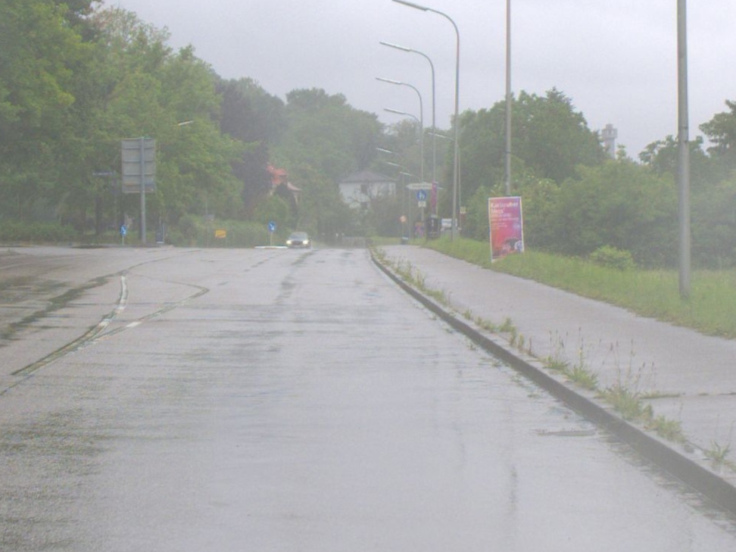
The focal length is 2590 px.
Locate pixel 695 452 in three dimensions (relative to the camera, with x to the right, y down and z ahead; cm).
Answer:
(194, 104, 1546)

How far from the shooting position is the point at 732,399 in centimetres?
1884

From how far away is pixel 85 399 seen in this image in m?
20.4

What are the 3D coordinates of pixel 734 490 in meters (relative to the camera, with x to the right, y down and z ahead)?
(1.95, 1.13, 13.88)

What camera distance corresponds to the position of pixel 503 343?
2956cm

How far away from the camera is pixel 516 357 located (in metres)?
27.4

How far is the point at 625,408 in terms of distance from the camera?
734 inches

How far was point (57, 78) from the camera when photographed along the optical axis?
254 feet

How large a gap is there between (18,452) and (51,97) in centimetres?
6171

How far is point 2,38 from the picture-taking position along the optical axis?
7347 centimetres

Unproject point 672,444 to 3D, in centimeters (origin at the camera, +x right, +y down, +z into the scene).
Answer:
(187, 103, 1609)

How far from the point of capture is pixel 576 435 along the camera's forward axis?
1813 centimetres

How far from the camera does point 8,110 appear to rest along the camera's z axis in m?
75.7
